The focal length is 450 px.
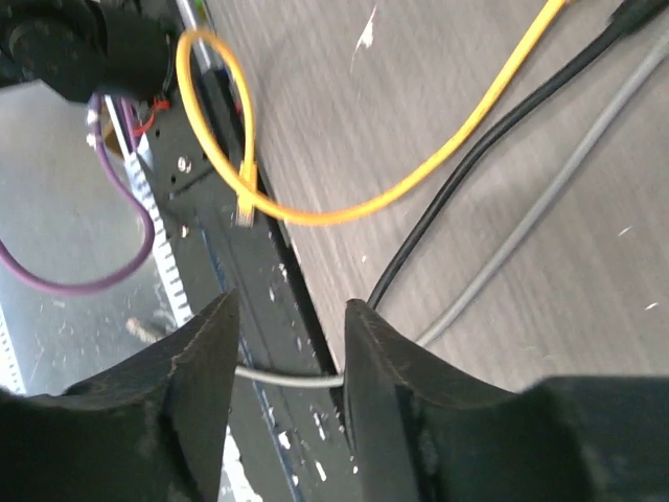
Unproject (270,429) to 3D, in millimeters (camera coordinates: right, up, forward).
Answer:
(-48, -132, 330)

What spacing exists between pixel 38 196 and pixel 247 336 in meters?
0.32

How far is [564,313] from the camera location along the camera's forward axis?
0.744ft

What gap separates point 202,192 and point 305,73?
0.392 feet

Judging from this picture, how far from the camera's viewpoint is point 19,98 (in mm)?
468

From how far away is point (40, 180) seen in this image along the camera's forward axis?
0.46m

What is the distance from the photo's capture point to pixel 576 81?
0.21 m

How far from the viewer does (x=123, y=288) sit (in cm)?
40.5

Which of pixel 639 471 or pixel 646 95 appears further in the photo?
pixel 646 95

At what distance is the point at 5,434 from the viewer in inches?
1.35

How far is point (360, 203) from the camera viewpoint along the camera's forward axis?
0.28 m

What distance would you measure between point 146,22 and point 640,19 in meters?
0.28

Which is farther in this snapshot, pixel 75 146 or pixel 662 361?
pixel 75 146

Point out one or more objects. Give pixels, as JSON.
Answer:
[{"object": "thin grey cable", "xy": [561, 178]}, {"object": "black cable", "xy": [469, 159]}, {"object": "looping yellow cable", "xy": [436, 157]}]

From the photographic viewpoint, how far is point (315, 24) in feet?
0.91

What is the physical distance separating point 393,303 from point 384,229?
0.146 ft

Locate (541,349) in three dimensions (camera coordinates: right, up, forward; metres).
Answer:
(0.103, -0.049, 0.234)

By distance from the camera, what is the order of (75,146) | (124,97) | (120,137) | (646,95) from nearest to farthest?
(646,95), (124,97), (120,137), (75,146)
